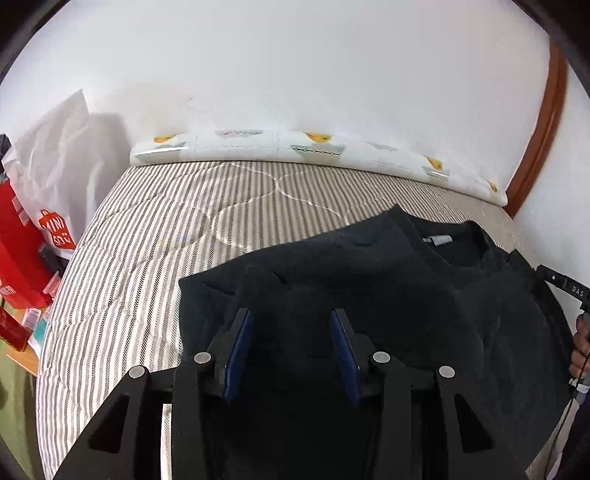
camera distance difference the spot at (295,98) vs the black T-shirt near (387,288) ... 119 millimetres.
sensor-to-patterned white bolster near (295,147) distance ... 310 millimetres.
the spot at (350,358) camera depth ... 81 millimetres.
the striped quilted mattress near (166,236) range from camera ... 208 millimetres.
the spot at (292,262) distance from viewpoint ... 178 millimetres.
the spot at (352,177) to the spot at (256,384) depth separation ... 209 millimetres.
line length the black T-shirt near (387,288) to the spot at (274,420) ... 133 millimetres.
Euclidean the patterned white bolster near (295,147)–the striped quilted mattress near (166,236) ... 219 millimetres.
